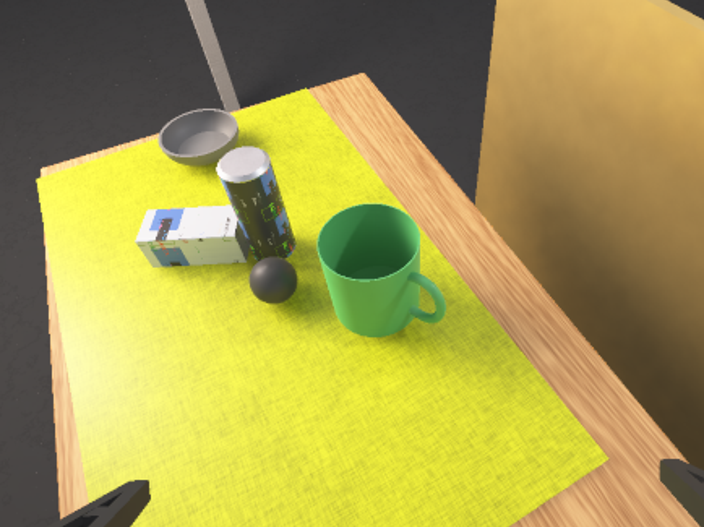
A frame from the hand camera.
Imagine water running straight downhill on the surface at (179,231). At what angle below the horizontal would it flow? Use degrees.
2
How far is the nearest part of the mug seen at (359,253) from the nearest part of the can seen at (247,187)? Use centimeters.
7.3
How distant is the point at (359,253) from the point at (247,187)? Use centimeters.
13.7
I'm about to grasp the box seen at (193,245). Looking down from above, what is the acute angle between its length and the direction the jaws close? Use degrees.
0
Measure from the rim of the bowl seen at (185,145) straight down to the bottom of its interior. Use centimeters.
2.6
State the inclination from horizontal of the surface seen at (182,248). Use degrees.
90
